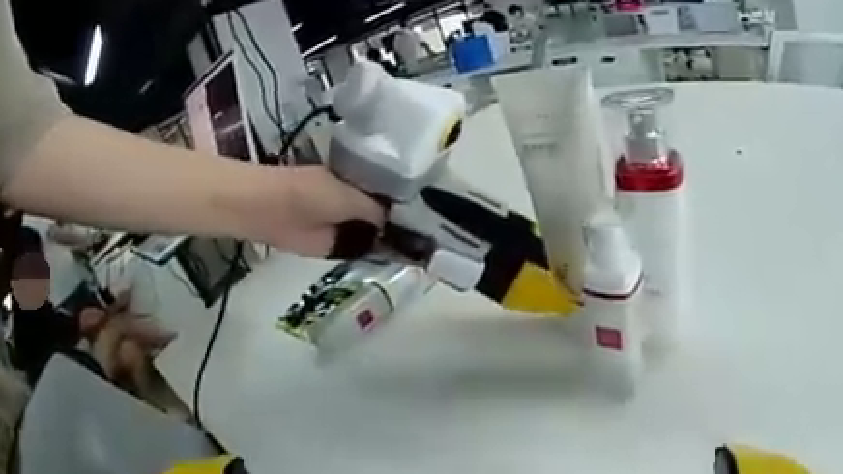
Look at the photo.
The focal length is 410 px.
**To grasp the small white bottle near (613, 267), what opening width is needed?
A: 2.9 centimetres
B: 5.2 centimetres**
A

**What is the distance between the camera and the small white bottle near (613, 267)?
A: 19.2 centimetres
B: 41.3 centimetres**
A

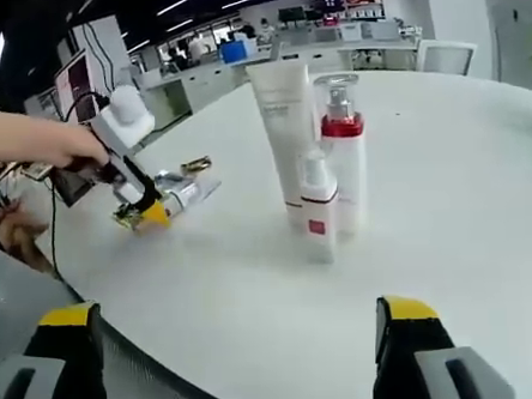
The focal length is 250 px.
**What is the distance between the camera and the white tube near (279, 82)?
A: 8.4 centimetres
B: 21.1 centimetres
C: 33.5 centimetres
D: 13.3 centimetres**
B

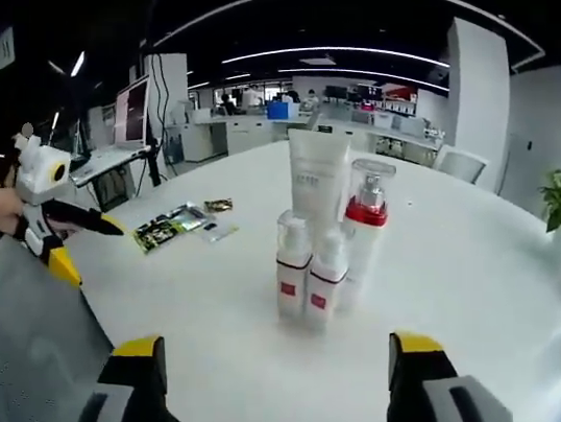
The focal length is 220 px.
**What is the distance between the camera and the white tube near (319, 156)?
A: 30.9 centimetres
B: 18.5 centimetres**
B

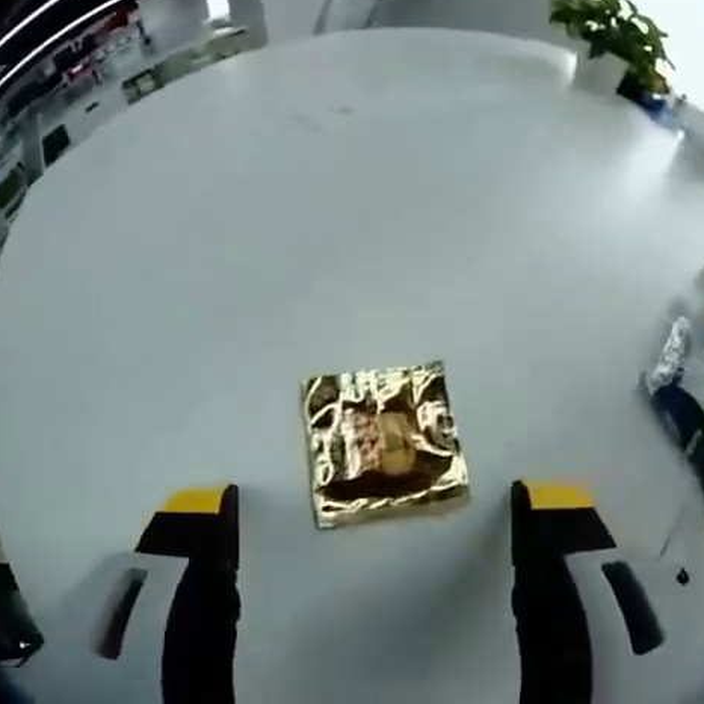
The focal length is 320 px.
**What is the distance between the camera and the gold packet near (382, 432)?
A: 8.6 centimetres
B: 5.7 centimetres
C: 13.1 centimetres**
C

